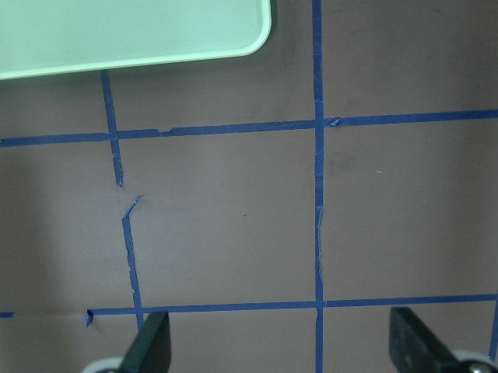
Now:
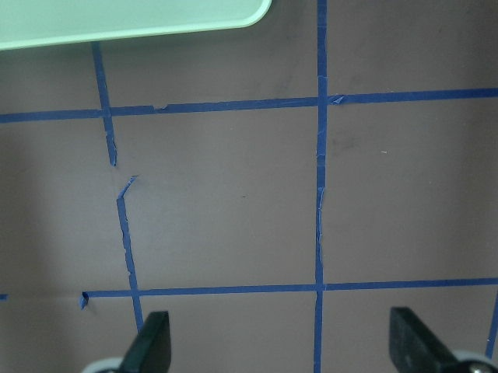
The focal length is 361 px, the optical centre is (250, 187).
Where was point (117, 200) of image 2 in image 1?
[123, 219]
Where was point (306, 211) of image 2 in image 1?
[306, 229]
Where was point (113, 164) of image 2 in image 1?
[120, 185]
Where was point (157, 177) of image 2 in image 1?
[161, 197]
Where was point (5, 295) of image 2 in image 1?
[11, 313]
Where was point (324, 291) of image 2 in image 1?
[325, 308]
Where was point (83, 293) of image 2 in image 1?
[88, 311]
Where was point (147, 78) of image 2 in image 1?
[152, 103]
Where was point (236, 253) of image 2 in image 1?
[238, 271]
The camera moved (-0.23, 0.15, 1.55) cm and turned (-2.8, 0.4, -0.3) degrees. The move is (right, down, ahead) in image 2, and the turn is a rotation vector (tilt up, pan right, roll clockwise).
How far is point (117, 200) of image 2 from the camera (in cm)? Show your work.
Same point in image 1: (123, 219)
Lens distortion: small
Without the rotation = (123, 219) rotated by (2.8, -0.4, 0.3) degrees = (120, 201)
Shift in x = 120 − 117 = 3 px, too small to triangulate
Depth by eye ≈ 44.1 cm
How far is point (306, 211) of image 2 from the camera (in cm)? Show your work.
Same point in image 1: (306, 229)
Lens distortion: small
Without the rotation = (306, 229) rotated by (2.8, -0.4, 0.3) degrees = (303, 211)
Shift in x = 303 − 306 = -3 px, too small to triangulate
Depth by eye ≈ 44.1 cm
